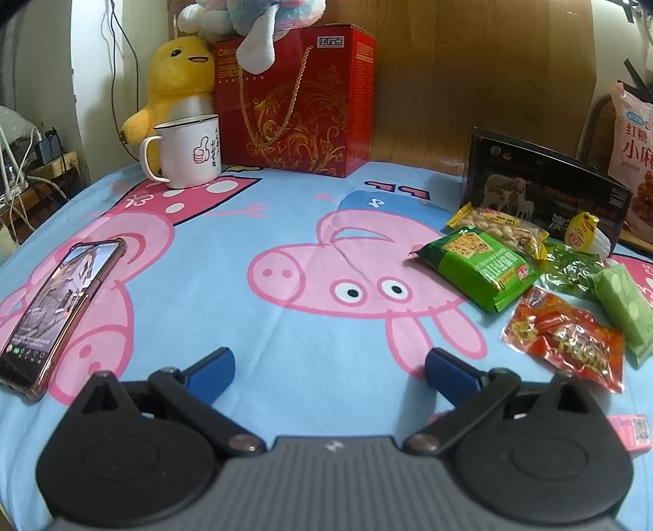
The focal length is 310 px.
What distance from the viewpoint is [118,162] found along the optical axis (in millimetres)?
519

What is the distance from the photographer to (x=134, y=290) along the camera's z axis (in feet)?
0.615

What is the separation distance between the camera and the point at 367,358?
0.501 ft

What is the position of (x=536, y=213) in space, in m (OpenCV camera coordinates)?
(0.212, -0.071, 0.265)

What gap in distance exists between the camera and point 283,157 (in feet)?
1.261

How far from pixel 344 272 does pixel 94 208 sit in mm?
352

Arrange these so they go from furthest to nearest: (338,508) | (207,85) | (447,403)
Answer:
(207,85), (447,403), (338,508)

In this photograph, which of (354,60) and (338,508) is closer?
(338,508)

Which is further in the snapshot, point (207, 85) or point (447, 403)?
point (207, 85)

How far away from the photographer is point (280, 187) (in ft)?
1.086

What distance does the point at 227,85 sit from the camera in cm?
34.5

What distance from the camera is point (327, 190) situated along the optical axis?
322mm

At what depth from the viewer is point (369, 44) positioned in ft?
1.015

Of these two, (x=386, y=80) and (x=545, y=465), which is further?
(x=386, y=80)

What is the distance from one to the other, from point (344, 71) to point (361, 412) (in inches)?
13.40

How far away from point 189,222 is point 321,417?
22.3 centimetres

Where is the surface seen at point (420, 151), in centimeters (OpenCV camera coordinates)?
(13.7, -20.6, 44.0)

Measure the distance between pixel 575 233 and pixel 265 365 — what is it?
12.19 inches

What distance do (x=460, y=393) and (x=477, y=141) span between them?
253 millimetres

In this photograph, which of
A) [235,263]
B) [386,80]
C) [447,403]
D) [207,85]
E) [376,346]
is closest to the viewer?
[447,403]

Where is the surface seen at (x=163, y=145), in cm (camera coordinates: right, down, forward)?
(-21.1, -16.7, 30.5)

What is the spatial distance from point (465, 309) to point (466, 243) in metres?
0.054

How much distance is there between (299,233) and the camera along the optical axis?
24.9cm
